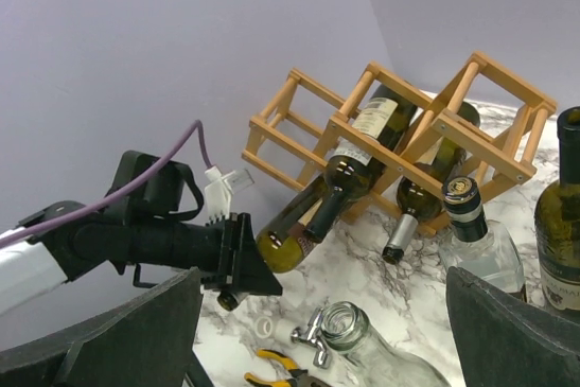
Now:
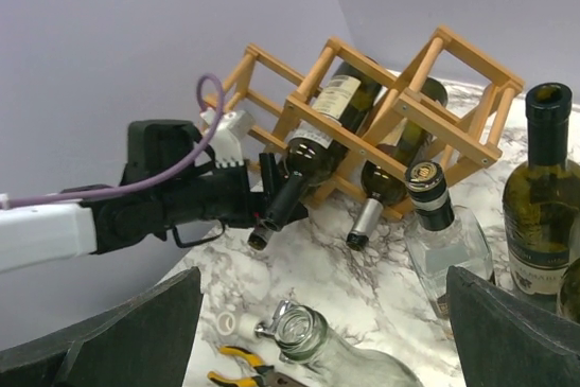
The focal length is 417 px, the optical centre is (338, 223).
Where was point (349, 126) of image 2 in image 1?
[387, 145]
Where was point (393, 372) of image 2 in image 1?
[427, 376]
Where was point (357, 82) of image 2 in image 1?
[394, 104]
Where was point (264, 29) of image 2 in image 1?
[308, 52]
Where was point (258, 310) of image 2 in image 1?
[294, 316]
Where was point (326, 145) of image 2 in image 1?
[365, 163]
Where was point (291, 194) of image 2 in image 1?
[331, 208]
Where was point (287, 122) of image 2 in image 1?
[329, 141]
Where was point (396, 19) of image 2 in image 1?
[433, 44]
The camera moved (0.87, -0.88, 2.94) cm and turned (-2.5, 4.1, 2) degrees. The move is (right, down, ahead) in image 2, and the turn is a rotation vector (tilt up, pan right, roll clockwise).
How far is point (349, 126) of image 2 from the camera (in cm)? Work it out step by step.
Match in image 1: (387, 145)
Lens distortion: small
Corrected for the turn = (387, 145) rotated by (2.5, -4.1, -2) degrees = (354, 125)
Shift in x = 354 − 349 = 5 px, too small to triangulate
Depth ≈ 57.0 cm
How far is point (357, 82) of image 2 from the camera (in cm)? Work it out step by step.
Match in image 1: (394, 104)
Lens distortion: small
Corrected for the turn = (394, 104) rotated by (2.5, -4.1, -2) degrees = (360, 84)
Shift in x = 360 − 357 = 3 px, too small to triangulate
Depth ≈ 58.1 cm
